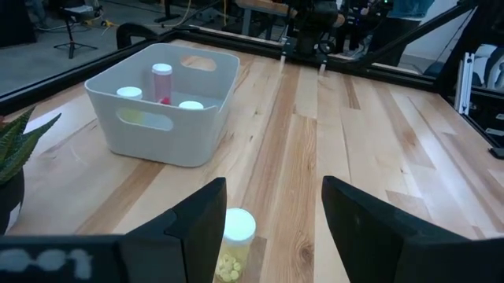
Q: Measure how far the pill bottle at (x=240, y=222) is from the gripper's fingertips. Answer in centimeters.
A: 8.4 centimeters in a straight line.
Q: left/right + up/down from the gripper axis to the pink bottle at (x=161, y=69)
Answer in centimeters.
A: Aligning the claw with the pink bottle at (x=161, y=69) in the gripper's own frame takes 14.3 centimeters to the left and 3.2 centimeters up.
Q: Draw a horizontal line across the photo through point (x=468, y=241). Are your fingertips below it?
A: No.
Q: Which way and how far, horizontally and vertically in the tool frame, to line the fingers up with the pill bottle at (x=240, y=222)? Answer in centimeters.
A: Go 2.0 centimeters to the left and 6.0 centimeters down.
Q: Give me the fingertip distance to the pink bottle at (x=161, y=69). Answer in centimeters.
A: approx 31.8 centimeters
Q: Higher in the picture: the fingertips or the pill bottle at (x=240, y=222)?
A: In the picture, the fingertips appear higher than the pill bottle at (x=240, y=222).
